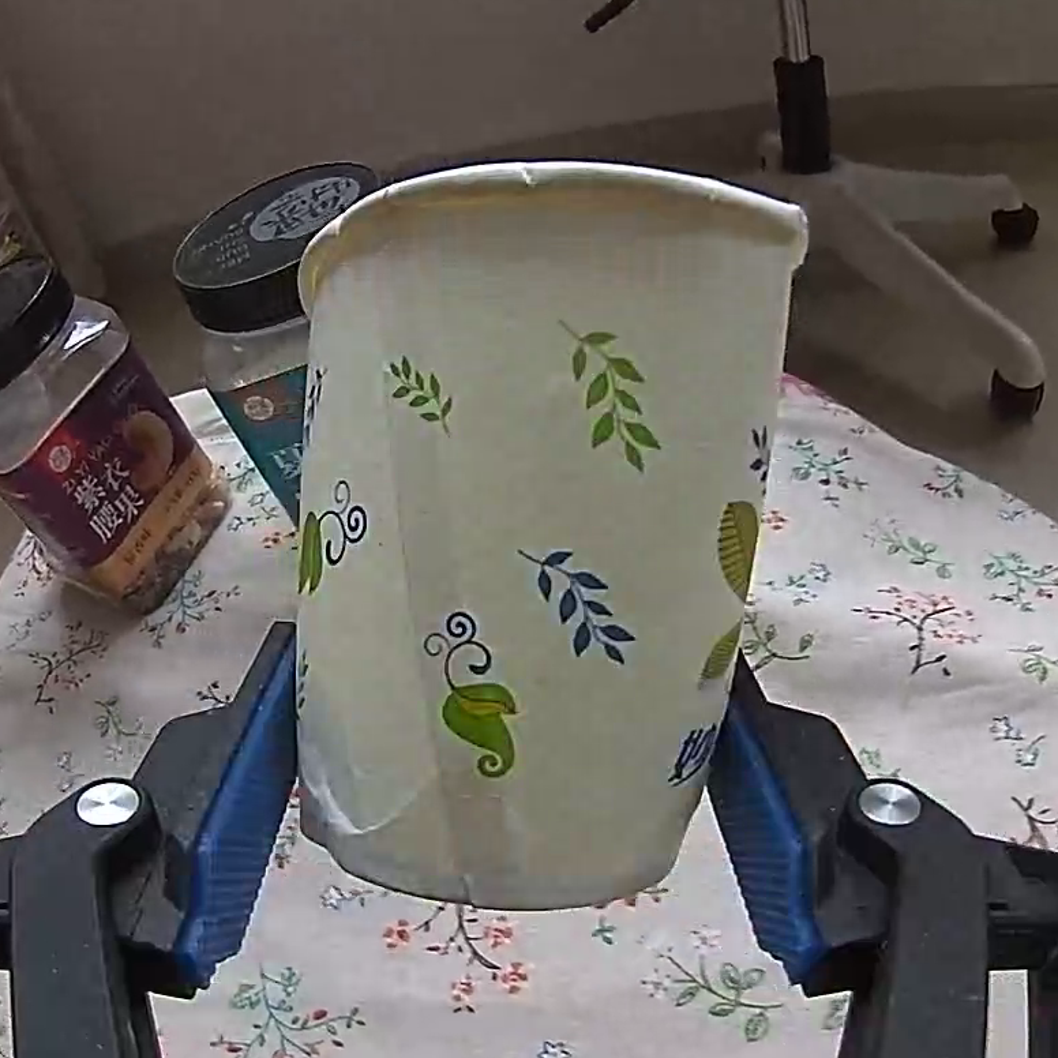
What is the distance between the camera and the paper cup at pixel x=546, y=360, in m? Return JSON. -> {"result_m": 0.084}
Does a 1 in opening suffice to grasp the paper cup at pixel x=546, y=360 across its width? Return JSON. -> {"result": false}
